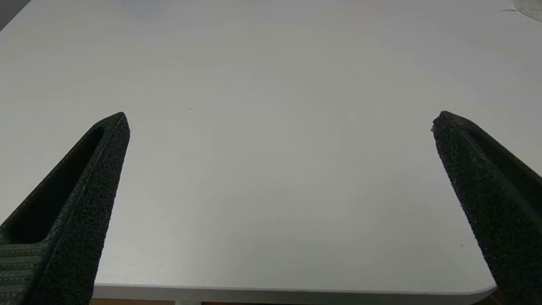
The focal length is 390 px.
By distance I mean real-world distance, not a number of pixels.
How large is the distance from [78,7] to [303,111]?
317 mm

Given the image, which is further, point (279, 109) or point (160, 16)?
point (160, 16)

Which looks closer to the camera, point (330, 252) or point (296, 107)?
point (330, 252)

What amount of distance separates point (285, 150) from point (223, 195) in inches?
2.33

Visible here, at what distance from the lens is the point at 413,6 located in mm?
451

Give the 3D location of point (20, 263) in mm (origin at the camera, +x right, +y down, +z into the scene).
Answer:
(-45, 20, 68)

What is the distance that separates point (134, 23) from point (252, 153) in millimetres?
237

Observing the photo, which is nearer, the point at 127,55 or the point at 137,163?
the point at 137,163

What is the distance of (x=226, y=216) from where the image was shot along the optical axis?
0.812ft

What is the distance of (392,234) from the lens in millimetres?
243

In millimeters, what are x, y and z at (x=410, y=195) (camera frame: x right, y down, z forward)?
(92, 28, 263)

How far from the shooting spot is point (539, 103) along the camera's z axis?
0.331 metres

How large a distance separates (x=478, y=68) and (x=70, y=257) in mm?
383

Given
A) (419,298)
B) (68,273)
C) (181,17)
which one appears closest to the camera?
(68,273)

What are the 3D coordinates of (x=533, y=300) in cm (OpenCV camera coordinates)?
(5.2, 2.9, 8.0)

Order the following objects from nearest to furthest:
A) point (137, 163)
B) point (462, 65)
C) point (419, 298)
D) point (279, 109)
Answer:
1. point (419, 298)
2. point (137, 163)
3. point (279, 109)
4. point (462, 65)

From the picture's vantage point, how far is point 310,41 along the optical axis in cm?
39.2

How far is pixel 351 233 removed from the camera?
24.2cm

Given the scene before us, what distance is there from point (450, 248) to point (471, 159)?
0.505 feet

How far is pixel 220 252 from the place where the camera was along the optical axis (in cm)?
23.1

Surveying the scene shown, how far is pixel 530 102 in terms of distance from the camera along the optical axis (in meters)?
0.331

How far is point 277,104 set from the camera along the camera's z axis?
0.321m

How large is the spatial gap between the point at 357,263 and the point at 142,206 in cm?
13.9
